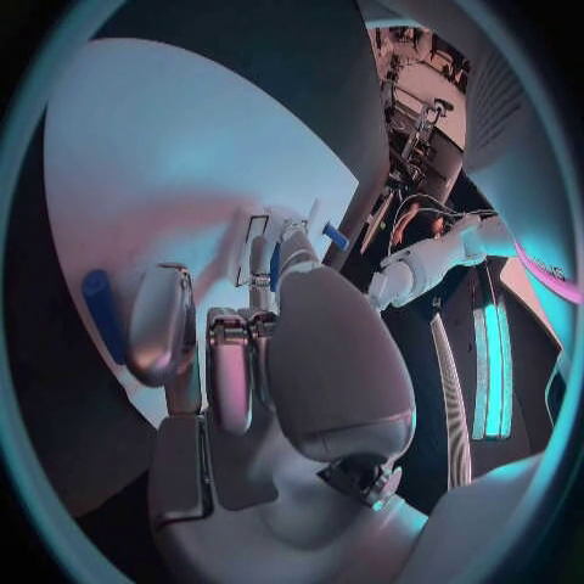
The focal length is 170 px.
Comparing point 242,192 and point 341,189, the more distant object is point 341,189.
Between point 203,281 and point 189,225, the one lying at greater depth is point 203,281.
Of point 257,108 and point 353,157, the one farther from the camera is point 353,157.
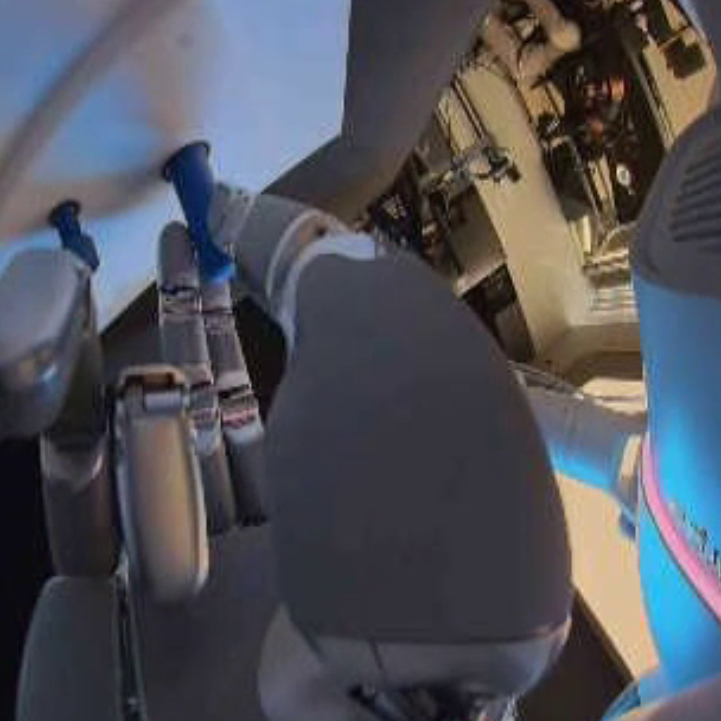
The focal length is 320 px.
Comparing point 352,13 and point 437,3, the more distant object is point 437,3.
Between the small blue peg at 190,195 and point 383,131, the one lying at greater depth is point 383,131.
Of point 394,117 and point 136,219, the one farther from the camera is point 394,117.
